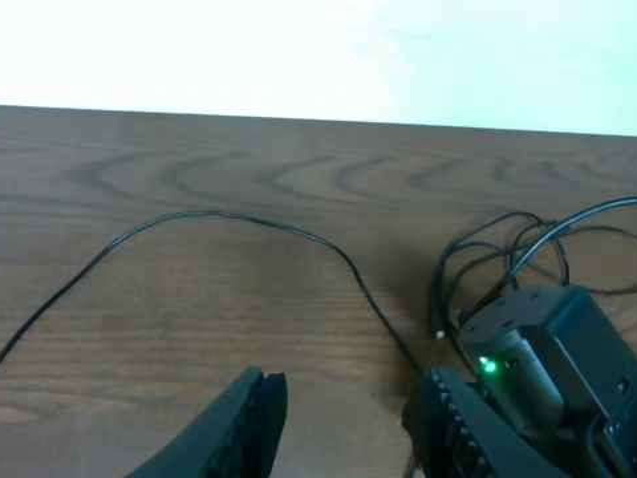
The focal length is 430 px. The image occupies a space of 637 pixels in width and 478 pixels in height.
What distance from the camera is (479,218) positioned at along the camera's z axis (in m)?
0.56

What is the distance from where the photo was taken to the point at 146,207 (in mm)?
487

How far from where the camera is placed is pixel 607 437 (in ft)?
0.58

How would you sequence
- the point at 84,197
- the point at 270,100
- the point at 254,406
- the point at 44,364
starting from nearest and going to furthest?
the point at 254,406, the point at 44,364, the point at 84,197, the point at 270,100

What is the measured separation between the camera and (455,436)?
2.47 inches

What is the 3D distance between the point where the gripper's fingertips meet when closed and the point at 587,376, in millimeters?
146

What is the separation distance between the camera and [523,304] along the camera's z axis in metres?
0.22

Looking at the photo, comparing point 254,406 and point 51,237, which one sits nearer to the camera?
point 254,406

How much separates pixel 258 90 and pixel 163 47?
0.12m

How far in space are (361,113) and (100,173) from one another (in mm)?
338

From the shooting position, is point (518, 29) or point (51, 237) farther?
point (518, 29)

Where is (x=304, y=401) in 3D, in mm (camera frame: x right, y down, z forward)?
(-13, 155, 411)

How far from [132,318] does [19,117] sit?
0.29 meters

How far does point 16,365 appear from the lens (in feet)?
1.27

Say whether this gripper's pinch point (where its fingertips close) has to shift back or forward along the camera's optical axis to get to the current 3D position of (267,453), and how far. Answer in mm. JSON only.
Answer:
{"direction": "back", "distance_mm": 24}

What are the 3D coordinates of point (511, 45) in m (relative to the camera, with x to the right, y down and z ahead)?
(0.245, -0.245, 0.528)

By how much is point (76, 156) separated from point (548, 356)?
515 millimetres

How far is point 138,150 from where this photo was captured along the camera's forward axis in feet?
1.72

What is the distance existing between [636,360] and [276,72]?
46.9cm

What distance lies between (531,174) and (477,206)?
127mm

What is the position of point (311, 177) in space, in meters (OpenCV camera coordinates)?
(-0.008, -0.078, 0.549)

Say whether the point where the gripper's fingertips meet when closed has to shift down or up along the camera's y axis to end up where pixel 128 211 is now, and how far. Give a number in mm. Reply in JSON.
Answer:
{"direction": "up", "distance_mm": 63}

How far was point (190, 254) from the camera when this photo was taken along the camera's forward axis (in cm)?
46.9

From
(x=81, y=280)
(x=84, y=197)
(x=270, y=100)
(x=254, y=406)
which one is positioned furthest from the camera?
(x=270, y=100)

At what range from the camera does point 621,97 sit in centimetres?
63.5

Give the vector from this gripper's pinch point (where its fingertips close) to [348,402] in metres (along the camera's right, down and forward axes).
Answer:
(0.023, 0.125, 0.322)

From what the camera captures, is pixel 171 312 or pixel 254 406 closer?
pixel 254 406
